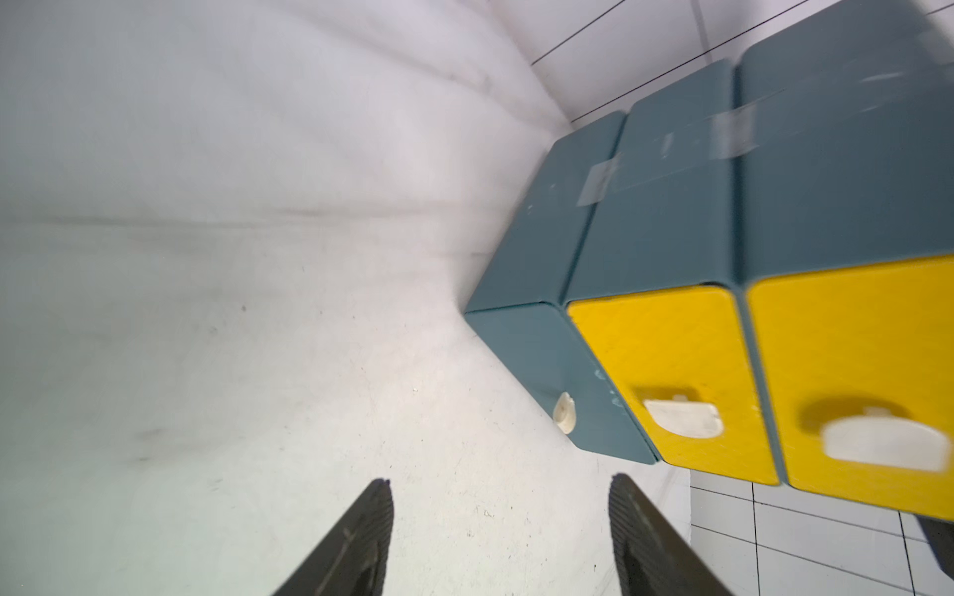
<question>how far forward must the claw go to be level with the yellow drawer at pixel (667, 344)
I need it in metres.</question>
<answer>0.070 metres forward.</answer>
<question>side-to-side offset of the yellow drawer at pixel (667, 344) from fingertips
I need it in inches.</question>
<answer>3.3 inches right.</answer>
